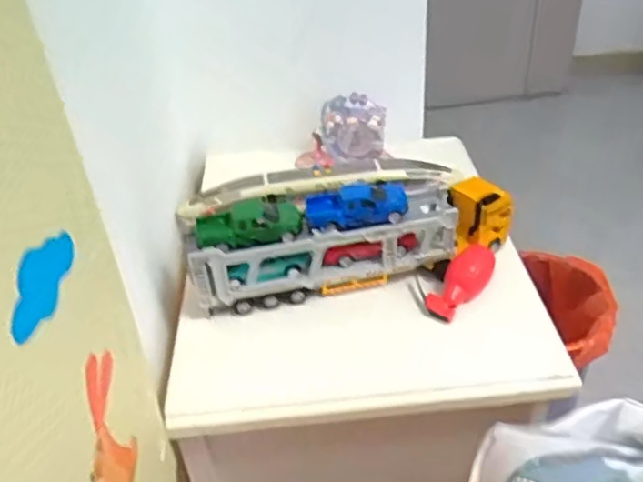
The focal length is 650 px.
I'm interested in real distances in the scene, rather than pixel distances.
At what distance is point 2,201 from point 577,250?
6.595ft

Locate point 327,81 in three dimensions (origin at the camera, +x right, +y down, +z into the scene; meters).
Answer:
(0.012, -0.282, 1.153)

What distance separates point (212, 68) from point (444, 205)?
0.595 meters

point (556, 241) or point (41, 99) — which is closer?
point (41, 99)

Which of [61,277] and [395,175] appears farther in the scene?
[395,175]

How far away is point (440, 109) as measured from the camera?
7.624ft

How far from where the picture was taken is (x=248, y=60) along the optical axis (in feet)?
3.754

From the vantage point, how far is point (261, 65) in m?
1.149

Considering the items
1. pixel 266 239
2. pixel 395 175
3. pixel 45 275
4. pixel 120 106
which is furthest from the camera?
pixel 120 106

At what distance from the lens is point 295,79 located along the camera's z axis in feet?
3.810

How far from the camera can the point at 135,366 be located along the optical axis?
0.529m

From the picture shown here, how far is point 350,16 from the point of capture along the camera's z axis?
40.90 inches

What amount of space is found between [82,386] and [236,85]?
84.4cm

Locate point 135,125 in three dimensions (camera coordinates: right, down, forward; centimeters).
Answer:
(-34.1, -21.3, 121.5)

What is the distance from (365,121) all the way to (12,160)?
63.0 cm

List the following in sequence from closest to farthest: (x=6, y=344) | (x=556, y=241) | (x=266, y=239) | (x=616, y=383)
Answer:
(x=6, y=344) → (x=266, y=239) → (x=616, y=383) → (x=556, y=241)

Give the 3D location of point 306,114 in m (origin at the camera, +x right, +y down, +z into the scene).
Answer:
(-0.027, -0.235, 1.209)

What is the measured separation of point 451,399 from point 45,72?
1.449 ft

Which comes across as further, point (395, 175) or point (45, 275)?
point (395, 175)

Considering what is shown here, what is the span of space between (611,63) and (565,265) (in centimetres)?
179.5

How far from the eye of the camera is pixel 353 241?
68.9 centimetres

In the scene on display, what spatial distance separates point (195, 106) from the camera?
120.7 centimetres

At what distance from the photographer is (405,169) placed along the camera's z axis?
0.862m
